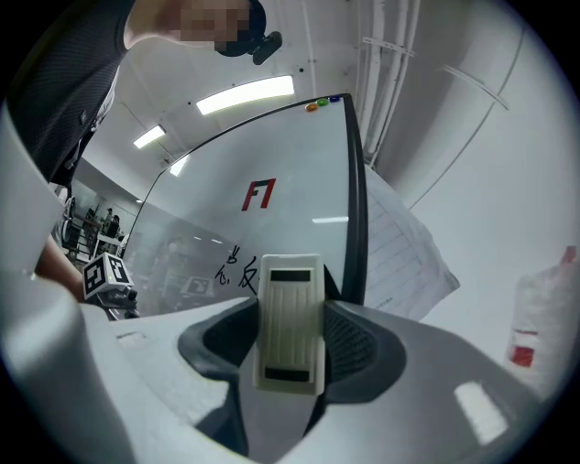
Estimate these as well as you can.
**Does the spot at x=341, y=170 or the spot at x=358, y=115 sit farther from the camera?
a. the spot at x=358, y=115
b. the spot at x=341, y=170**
a.

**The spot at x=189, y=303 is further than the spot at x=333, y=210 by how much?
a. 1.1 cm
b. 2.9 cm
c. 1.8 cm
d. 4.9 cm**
b.

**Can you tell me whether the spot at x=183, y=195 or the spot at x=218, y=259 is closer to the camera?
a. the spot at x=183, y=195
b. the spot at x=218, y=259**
b.

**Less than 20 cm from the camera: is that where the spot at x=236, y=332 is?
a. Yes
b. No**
a.

